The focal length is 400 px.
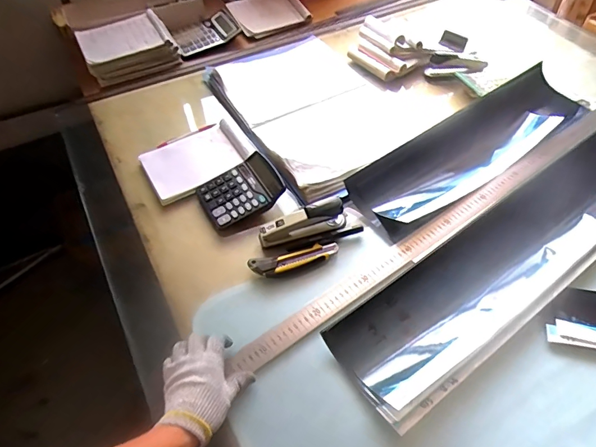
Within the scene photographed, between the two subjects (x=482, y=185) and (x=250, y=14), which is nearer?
(x=482, y=185)

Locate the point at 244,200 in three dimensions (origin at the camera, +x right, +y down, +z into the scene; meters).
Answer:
(-0.097, -0.040, 0.722)

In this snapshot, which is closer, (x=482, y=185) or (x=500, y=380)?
(x=500, y=380)

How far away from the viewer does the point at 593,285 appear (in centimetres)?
62.6

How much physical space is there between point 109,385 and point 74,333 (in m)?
0.210

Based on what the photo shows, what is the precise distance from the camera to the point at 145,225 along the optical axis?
72.7 centimetres

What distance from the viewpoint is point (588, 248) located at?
65.8 centimetres

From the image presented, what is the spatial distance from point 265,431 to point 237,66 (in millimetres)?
820

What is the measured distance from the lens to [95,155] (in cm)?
93.0

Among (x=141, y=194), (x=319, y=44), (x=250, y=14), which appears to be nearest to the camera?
(x=141, y=194)

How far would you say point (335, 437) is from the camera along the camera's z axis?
0.509 metres

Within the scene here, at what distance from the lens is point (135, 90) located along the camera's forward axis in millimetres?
932

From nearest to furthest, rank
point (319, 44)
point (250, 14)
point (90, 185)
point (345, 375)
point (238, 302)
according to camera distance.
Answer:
point (345, 375) → point (238, 302) → point (90, 185) → point (319, 44) → point (250, 14)

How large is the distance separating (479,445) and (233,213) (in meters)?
0.506

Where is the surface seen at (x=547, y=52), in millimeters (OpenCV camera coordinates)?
(649, -445, 1040)

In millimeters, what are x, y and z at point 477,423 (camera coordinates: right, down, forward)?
(237, 265, 514)

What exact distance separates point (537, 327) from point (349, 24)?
3.094 feet

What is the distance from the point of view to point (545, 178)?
2.492 ft

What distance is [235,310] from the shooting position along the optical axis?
2.004ft

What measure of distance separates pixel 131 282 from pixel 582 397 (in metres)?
1.088

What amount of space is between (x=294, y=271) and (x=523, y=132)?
1.865 ft

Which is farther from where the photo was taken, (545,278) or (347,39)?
(347,39)

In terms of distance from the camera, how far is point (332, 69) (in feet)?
3.393
